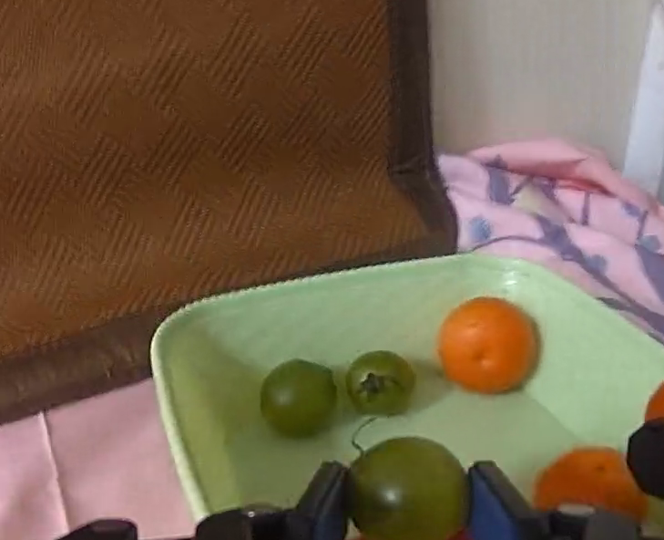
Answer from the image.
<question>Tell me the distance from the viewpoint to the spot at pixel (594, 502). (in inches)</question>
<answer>Its depth is about 7.3 in.</answer>
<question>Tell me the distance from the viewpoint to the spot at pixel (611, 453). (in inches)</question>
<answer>Its depth is about 7.8 in.</answer>
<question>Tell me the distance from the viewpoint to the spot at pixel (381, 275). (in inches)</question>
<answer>Its depth is about 11.1 in.</answer>
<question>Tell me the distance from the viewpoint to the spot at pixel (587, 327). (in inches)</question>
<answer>Its depth is about 10.3 in.</answer>
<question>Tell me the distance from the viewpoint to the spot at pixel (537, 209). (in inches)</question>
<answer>Its depth is about 17.5 in.</answer>
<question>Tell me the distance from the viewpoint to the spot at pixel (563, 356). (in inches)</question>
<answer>Its depth is about 10.6 in.</answer>
